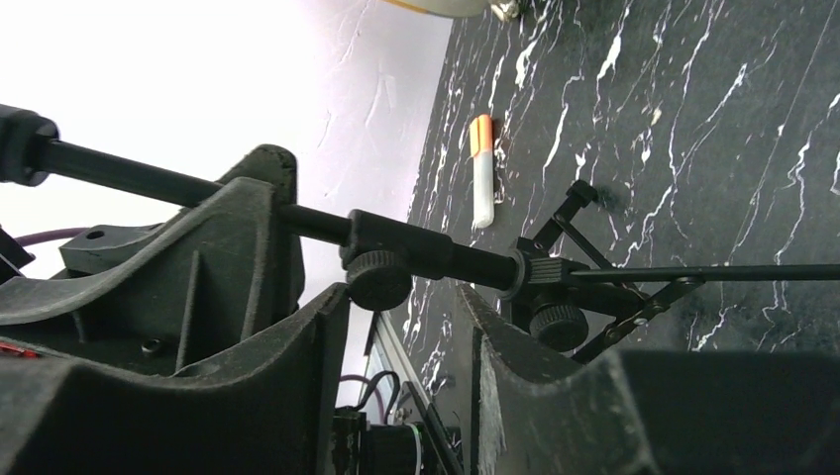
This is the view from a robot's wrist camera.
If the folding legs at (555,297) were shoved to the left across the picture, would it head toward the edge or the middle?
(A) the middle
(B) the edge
A
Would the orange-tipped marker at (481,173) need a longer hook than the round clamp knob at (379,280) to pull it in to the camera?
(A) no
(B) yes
B
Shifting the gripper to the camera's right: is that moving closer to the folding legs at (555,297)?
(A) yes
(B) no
A
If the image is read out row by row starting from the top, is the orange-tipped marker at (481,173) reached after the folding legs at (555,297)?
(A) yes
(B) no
B
